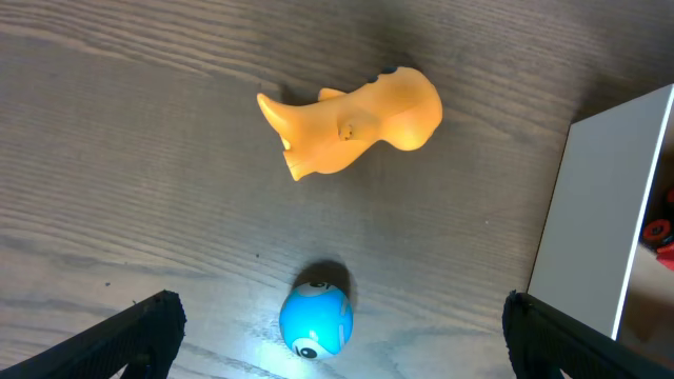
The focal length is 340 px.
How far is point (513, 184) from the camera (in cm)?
32.3
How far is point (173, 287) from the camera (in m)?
0.31
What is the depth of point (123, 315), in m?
0.07
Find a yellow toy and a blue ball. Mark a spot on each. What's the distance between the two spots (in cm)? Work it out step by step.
Yellow toy: pixel (329, 130), depth ≈ 26.1 cm
Blue ball: pixel (317, 312), depth ≈ 25.4 cm
Difference in the image plane ≈ 13.7 cm
Depth difference = 26.1 - 25.4 = 0.7 cm
Straight-line distance = sqrt(difference in the image plane^2 + depth difference^2) = sqrt(13.7^2 + 0.7^2) = 13.7 cm
